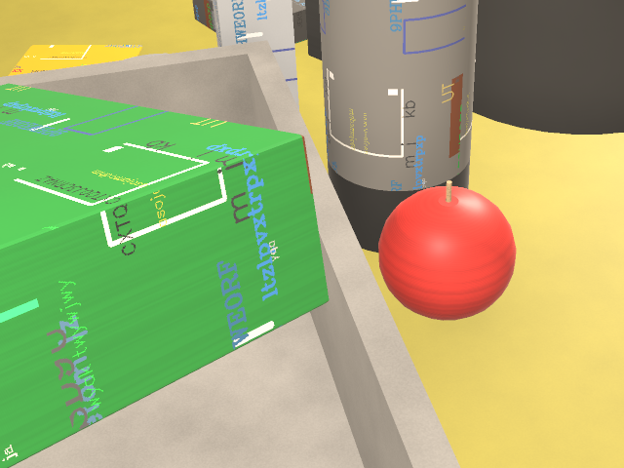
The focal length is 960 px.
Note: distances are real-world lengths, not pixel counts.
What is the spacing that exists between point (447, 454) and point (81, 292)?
12.3cm

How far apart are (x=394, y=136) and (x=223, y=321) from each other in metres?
0.200

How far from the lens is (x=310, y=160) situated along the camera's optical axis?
1.451 feet

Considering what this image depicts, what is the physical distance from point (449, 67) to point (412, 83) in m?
0.020

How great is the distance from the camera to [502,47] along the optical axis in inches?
22.79

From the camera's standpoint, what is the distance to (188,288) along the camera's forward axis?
27.7 centimetres

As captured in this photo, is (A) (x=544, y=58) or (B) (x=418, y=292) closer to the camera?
(B) (x=418, y=292)

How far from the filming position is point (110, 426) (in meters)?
0.414

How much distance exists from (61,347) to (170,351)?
3.4cm

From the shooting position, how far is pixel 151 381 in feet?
0.903

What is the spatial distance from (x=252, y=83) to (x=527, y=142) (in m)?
0.176

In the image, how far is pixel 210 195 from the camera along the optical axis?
0.276m

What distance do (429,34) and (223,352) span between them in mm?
206

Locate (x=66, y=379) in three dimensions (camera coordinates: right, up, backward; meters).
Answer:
(-0.065, -0.039, -0.257)

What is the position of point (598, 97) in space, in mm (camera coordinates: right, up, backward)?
(173, 83, -576)

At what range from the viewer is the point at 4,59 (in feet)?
2.364

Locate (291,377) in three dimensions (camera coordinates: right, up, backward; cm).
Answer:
(-0.9, -6.4, -43.1)

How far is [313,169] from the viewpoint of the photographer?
0.436 meters

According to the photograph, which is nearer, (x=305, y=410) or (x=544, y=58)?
(x=305, y=410)

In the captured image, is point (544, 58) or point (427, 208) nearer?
point (427, 208)

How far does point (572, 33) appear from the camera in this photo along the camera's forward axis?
21.80 inches
